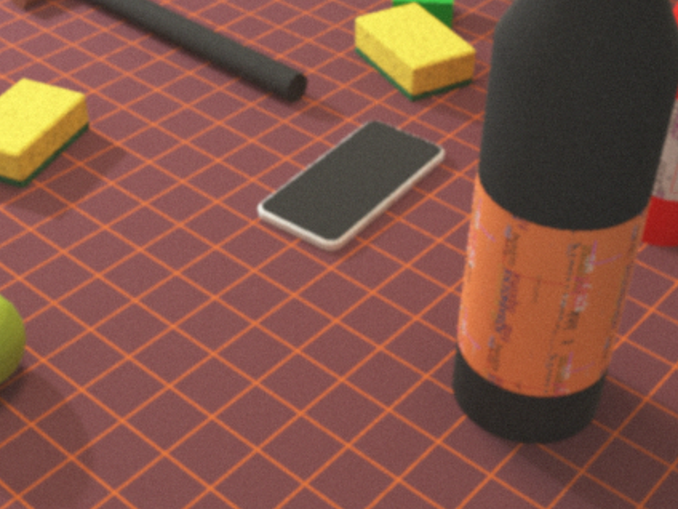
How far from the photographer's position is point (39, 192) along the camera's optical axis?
2.619 ft

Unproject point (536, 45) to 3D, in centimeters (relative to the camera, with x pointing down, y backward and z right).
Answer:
(-9.1, -48.4, 8.7)

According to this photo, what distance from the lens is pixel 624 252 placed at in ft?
1.793

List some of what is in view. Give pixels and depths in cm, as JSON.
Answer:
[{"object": "sponge", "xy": [21, 133], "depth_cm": 80.1}, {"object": "phone", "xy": [350, 184], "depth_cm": 79.8}]

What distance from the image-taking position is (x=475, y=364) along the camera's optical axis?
61.1cm

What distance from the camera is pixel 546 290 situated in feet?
1.808

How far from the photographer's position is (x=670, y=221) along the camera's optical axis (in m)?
0.749

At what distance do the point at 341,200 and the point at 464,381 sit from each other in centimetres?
20.2

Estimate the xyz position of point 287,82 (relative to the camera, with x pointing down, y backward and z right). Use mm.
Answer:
(-137, -880, -41)

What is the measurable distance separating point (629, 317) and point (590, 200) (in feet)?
0.707

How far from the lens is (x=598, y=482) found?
0.605 metres

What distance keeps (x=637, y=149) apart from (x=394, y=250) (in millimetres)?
276

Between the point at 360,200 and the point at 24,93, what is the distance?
10.79 inches

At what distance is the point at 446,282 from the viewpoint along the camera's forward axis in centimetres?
73.1

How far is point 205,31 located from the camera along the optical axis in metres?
0.933
